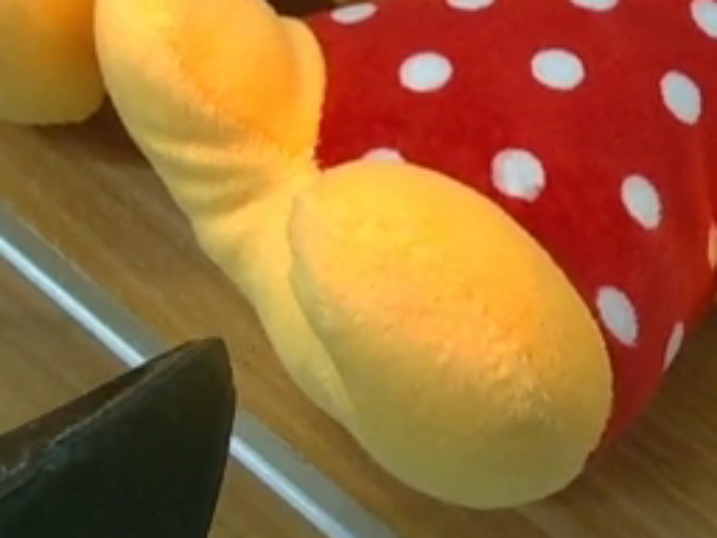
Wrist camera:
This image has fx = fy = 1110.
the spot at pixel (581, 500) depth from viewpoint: 19.6 cm
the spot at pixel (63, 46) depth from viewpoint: 18.4 cm
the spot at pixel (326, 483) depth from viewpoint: 19.2 cm
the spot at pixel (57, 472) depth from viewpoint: 10.5 cm
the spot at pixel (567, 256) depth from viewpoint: 15.2 cm
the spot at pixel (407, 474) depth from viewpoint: 16.2 cm
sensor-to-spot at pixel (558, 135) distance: 15.8 cm
